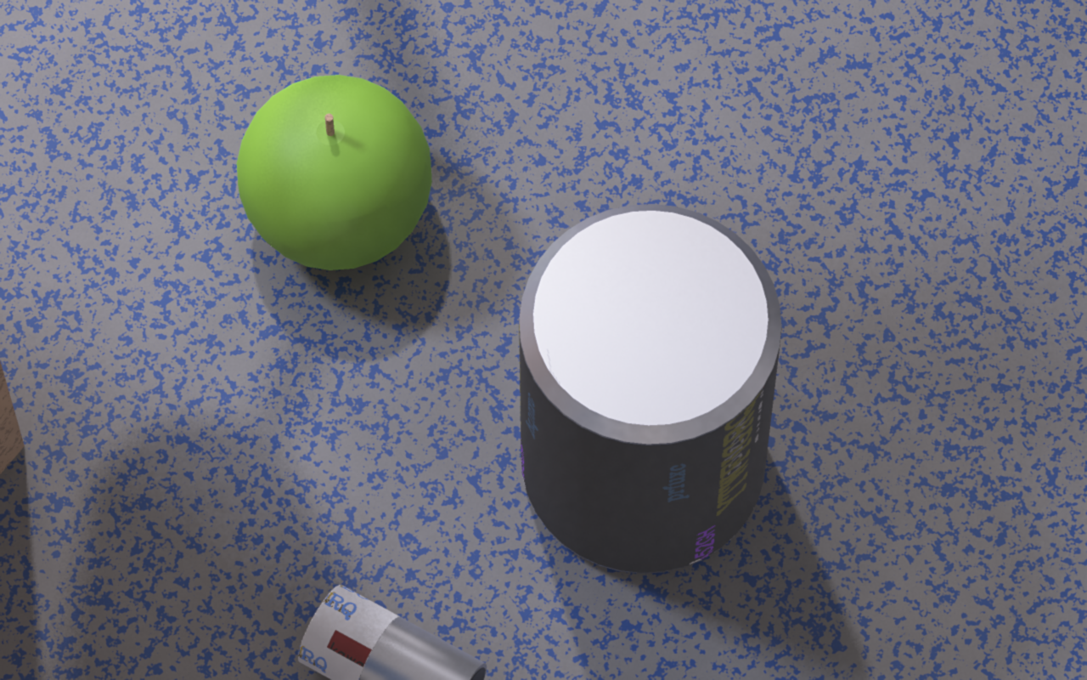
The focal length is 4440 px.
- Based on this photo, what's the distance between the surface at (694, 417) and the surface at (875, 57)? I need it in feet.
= 0.7
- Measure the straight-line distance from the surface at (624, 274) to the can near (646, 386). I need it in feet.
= 0.1
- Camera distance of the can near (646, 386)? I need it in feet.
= 4.1
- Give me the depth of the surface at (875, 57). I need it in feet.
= 4.6
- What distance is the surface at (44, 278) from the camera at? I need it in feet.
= 4.5
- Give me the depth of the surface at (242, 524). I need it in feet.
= 4.4
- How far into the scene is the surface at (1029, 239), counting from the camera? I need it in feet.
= 4.5
